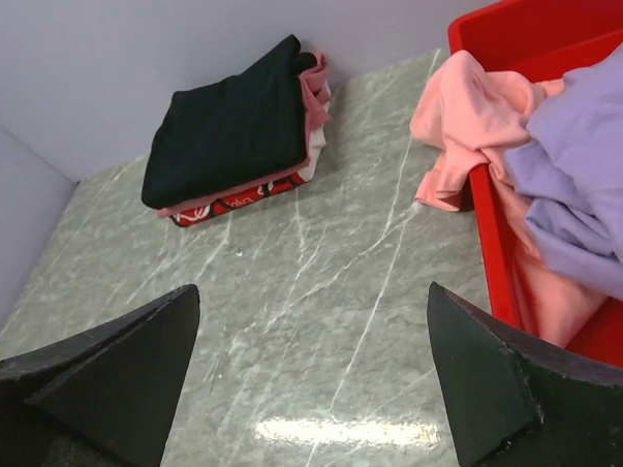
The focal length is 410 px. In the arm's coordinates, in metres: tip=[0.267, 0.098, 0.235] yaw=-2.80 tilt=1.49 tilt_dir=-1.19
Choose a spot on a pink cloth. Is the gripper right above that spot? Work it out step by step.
Pink cloth: pixel (472, 114)
Going straight down, the gripper lands at: (452, 418)
Gap right in the picture ≈ 0.075 m
Gap up in the picture ≈ 0.215 m
Picture right, in the arm's axes = (cos(yaw), sin(yaw)) = (cos(-2.80), sin(-2.80)) = (-0.942, -0.335)
Picture up, in the arm's axes = (-sin(yaw), cos(yaw)) = (0.335, -0.942)
Move = gap right * picture right + gap up * picture up = 0.075 * (-0.942, -0.335) + 0.215 * (0.335, -0.942) = (0.001, -0.228) m
Target = tip + move = (0.267, 0.098) + (0.001, -0.228) = (0.268, -0.130) m
Length of the move = sqrt(0.001^2 + (-0.228)^2) = 0.228 m
Lined up (within 0.02 m)? 0.228 >= 0.02, so no
